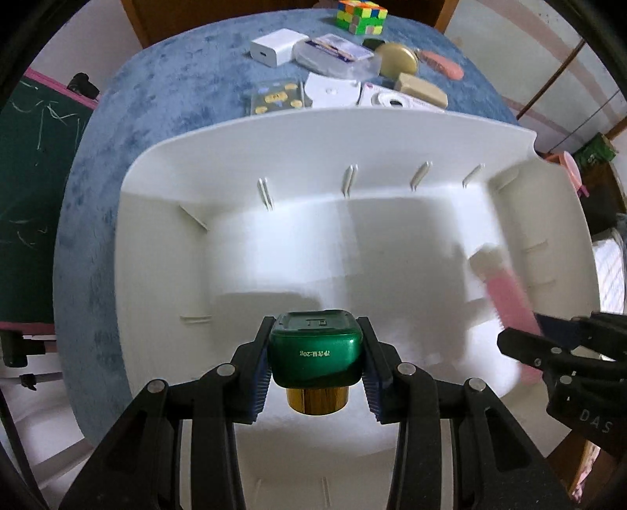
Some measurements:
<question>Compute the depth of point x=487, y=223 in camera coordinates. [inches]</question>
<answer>about 7.1 inches</answer>
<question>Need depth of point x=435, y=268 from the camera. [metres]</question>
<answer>about 0.169 metres</answer>
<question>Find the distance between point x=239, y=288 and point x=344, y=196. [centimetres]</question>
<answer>about 10.2 centimetres</answer>
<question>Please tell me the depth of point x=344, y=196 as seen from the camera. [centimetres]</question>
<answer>about 17.6 centimetres</answer>
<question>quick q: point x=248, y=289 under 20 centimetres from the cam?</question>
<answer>yes</answer>
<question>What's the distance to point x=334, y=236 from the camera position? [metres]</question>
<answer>about 0.170 metres</answer>
